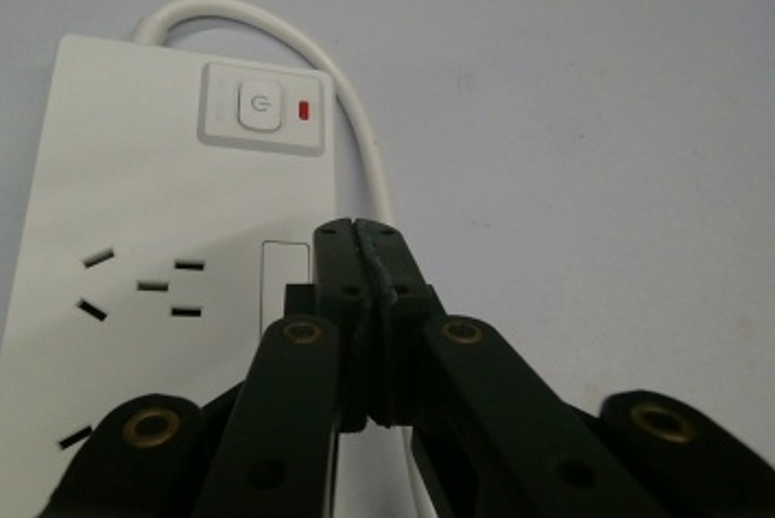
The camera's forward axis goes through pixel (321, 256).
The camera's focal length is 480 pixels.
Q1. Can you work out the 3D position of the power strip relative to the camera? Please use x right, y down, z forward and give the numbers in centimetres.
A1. (-4.0, -1.5, 13.5)

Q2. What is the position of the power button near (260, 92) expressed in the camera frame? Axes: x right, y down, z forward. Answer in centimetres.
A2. (-1.9, -5.1, 14.7)

